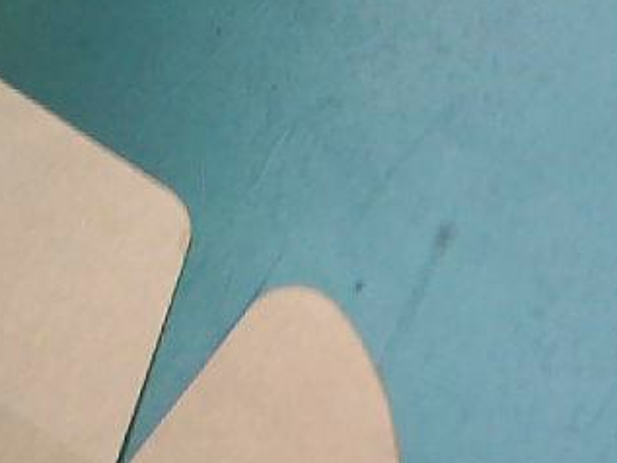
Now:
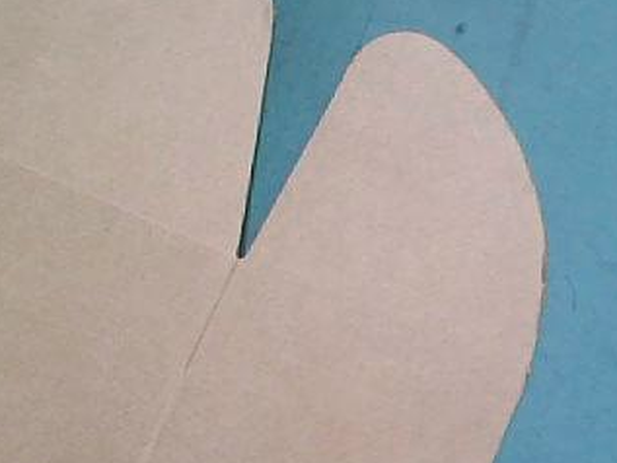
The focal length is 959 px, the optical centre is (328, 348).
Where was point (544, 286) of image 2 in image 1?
out of view
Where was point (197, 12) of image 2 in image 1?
[119, 219]
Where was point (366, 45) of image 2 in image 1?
[271, 283]
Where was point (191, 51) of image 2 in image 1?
[107, 258]
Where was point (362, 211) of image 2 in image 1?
[237, 445]
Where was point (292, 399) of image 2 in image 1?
out of view
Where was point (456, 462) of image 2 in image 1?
out of view
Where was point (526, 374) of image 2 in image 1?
out of view
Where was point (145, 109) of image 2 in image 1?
[53, 310]
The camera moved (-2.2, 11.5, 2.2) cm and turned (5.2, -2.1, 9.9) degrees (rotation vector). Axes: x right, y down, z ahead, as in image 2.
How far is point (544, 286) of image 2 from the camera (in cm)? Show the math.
Same point in image 1: out of view, so can't triangulate
Depth: about 30.8 cm
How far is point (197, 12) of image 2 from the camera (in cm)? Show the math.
Same point in image 1: (119, 219)
Lens distortion: small
Without the rotation = (119, 219) rotated by (-5.2, 2.1, -9.9) degrees = (145, 341)
Disparity in y = 341 - 12 = 329 px
Pixels from centre = 341 - 348 = -7 px
Depth = (focal length * move down - pixels from centre * move ahead) / disparity = (959 * 11.5 - (-7) * 2.2) / 329 = (11028.5 - (-15.4)) / 329 = 11043.9 / 329 = 33.6 cm
